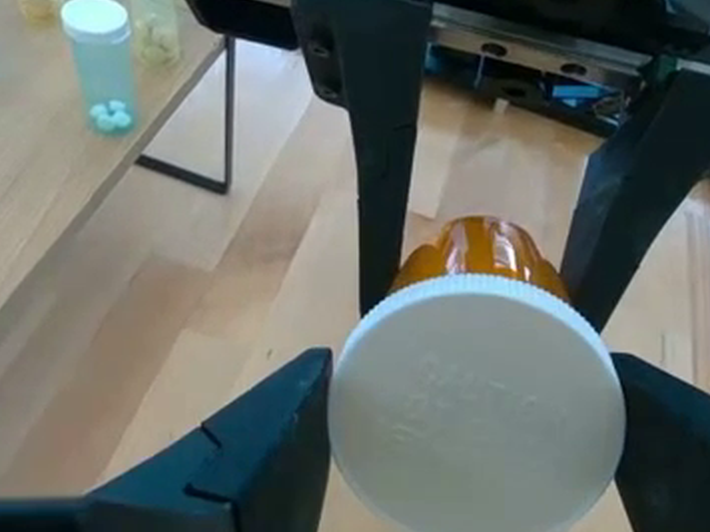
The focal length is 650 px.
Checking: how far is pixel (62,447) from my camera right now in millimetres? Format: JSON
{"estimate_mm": 385}
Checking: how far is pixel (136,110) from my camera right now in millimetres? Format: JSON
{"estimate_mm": 341}
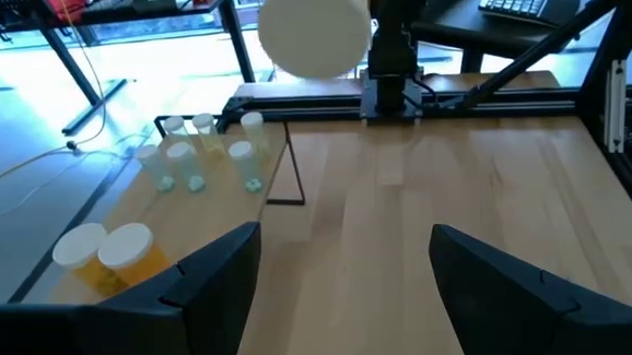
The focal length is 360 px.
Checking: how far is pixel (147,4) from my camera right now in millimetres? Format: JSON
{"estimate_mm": 1859}
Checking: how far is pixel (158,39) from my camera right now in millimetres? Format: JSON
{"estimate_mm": 3695}
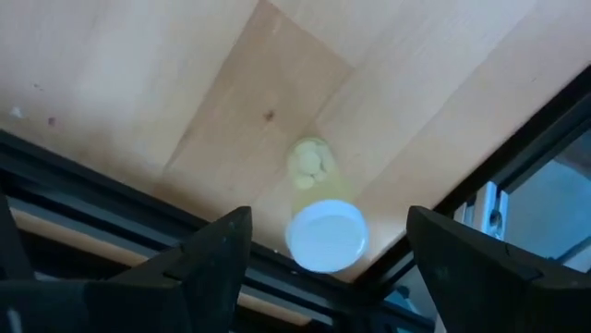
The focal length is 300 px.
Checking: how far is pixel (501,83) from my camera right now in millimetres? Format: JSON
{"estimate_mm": 141}
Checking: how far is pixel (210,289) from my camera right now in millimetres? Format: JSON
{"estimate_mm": 70}
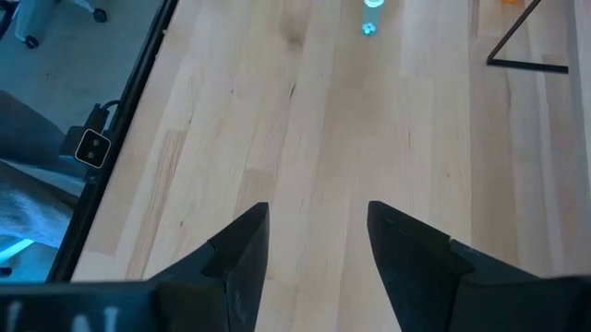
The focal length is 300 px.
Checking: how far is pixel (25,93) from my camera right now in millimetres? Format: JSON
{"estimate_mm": 1474}
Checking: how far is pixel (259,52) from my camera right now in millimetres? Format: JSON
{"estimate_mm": 458}
